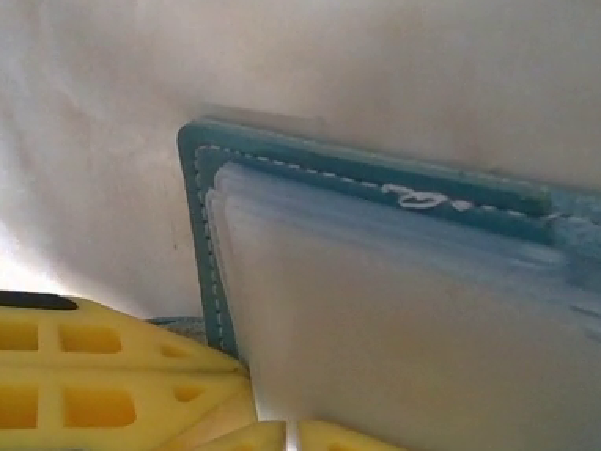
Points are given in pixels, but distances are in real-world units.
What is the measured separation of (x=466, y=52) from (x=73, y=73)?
0.079m

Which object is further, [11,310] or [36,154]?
[36,154]

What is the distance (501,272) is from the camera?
0.211 ft

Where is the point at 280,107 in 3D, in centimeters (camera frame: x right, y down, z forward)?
(-0.3, -1.6, 8.5)

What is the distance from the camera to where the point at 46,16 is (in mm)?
113

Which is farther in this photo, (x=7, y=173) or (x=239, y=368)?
(x=7, y=173)

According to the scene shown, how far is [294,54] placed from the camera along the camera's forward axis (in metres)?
0.080

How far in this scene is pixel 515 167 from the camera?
0.221 ft

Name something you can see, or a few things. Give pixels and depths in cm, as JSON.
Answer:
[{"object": "cards", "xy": [447, 368], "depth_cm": 7.2}]

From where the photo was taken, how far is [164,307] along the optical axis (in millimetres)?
130

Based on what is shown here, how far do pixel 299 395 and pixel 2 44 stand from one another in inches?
3.78

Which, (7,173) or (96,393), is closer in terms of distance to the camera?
(96,393)

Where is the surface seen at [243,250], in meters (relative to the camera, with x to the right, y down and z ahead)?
(-0.008, 0.004, 0.089)

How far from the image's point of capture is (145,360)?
0.333ft

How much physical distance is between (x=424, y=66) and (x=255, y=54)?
2.6cm

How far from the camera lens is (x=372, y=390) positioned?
0.082m

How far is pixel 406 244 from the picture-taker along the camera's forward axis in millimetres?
71

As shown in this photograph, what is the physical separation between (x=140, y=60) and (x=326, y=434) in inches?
2.56
